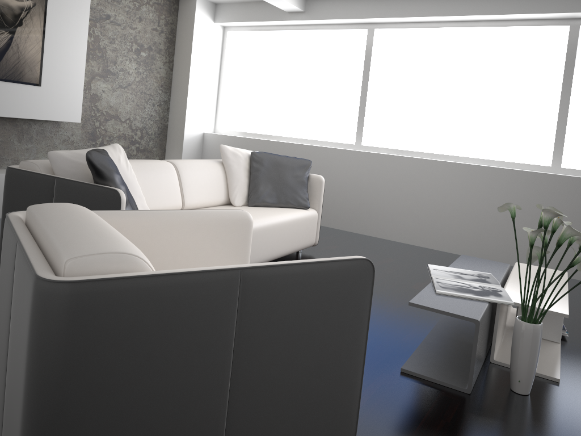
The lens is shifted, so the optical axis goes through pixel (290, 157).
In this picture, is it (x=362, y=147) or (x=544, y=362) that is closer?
(x=544, y=362)

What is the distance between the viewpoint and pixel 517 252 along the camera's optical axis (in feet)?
7.30

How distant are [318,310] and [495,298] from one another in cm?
133

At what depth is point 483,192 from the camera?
465 cm

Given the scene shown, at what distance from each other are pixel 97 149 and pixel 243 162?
176cm

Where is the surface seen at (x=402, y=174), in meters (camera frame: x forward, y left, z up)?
(5.05, -1.13, -0.16)

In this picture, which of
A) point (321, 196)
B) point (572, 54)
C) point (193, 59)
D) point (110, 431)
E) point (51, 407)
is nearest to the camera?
point (51, 407)

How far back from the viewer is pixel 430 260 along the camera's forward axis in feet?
14.4

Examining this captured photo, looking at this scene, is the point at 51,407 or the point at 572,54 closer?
the point at 51,407

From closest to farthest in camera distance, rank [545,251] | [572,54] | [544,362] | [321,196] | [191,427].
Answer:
[191,427] < [545,251] < [544,362] < [321,196] < [572,54]

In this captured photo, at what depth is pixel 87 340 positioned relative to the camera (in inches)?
40.5

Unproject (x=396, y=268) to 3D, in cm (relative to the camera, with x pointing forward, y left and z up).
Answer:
(401, -85, -88)

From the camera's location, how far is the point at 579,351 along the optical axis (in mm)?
2663

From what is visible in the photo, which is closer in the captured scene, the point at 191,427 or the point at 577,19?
the point at 191,427

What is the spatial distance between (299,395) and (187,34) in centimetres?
534

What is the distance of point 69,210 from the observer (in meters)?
1.47

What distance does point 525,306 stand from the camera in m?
2.13

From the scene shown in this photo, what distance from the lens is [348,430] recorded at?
4.91 feet

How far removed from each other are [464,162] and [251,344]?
4.13 metres

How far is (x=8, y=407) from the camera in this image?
1.21 metres

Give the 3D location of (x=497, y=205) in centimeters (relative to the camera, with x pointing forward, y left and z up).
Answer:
(459, -190, -43)

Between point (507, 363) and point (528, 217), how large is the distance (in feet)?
7.86

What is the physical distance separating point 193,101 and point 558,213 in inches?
190
